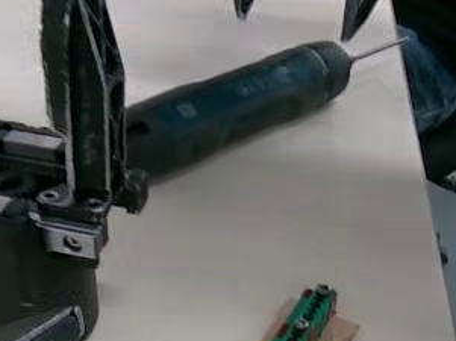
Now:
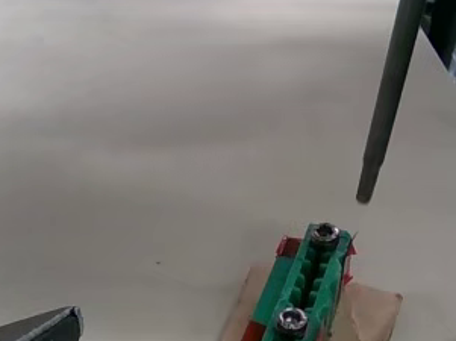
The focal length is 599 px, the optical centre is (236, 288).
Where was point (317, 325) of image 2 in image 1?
[313, 328]
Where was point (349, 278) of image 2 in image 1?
[335, 312]
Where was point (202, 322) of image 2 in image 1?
[260, 322]
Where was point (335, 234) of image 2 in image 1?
[329, 290]
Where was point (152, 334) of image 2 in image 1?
[236, 323]
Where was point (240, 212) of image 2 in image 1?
[288, 271]
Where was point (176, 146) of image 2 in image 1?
[259, 228]
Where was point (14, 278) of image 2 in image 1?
[172, 286]
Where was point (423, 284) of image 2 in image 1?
[374, 322]
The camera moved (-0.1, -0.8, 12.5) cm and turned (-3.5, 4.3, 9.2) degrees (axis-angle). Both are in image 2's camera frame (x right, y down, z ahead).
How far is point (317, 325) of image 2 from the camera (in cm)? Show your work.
Match in image 1: (313, 328)
Lens distortion: small
Without the rotation = (313, 328) rotated by (3.5, -4.3, -9.2) degrees = (270, 282)
Parallax in x = 270 - 317 = -47 px
Pixels from centre = 270 - 236 = 34 px
Depth = (focal length * move right - pixels from centre * move ahead) / parallax = (599 * (-0.1) - 34 * 12.5) / (-47) = (-59.9 - 425) / (-47) = -484.9 / (-47) = 10.3 cm
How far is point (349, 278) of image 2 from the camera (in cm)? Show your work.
Match in image 1: (335, 312)
Lens distortion: small
Without the rotation = (335, 312) rotated by (3.5, -4.3, -9.2) degrees = (289, 263)
Parallax in x = 289 - 349 = -60 px
Pixels from centre = 289 - 236 = 53 px
Depth = (focal length * move right - pixels from centre * move ahead) / parallax = (599 * (-0.1) - 53 * 12.5) / (-60) = (-59.9 - 662.5) / (-60) = -722.4 / (-60) = 12.0 cm
